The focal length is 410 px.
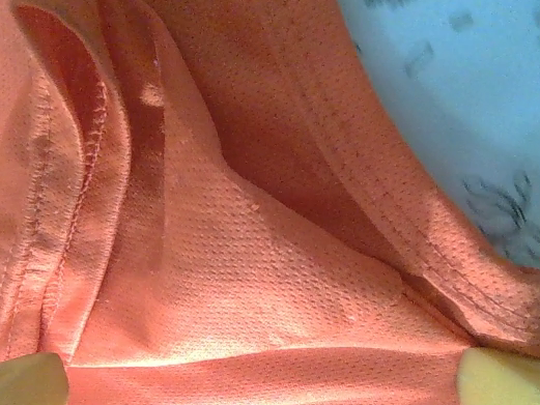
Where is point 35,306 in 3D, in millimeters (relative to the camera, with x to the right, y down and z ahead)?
(-69, 30, 115)

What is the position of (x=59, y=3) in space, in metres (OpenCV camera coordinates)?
(-0.043, -0.040, 0.082)

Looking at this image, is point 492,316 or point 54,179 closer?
point 492,316

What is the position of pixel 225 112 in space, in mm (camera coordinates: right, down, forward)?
(-10, -20, 90)

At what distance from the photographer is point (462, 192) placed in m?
0.08

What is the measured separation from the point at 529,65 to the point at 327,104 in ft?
0.12

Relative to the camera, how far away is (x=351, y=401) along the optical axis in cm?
9.8

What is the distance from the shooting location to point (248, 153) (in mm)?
91

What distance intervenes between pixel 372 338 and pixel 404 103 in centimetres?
4.9

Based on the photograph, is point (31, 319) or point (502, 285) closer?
point (502, 285)

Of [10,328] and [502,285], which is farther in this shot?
[10,328]

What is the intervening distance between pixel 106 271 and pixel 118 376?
34mm

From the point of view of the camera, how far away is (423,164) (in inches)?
3.26

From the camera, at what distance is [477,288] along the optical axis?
0.08m

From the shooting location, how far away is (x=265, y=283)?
8.4 cm

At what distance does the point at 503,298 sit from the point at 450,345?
0.01 m

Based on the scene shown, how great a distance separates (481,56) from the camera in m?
0.07

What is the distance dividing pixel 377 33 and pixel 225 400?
0.10 metres

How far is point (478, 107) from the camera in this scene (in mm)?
76

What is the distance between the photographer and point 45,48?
0.09m

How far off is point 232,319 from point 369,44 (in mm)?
64
